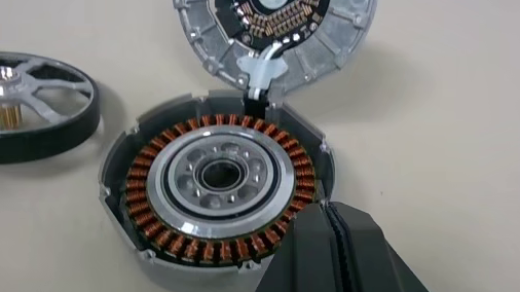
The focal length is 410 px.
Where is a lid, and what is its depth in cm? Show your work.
Location: (275, 1)
Edges: (179, 12), (373, 12)
Apparent size = 373 - 179 = 194 px
Actual size: about 9.0 cm
Distance from the camera = focal length * actual size / apparent size = 410 * 9.0 / 194 = 19.0 cm
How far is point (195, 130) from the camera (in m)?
0.183
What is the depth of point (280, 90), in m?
0.187
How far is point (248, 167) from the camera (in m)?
0.170
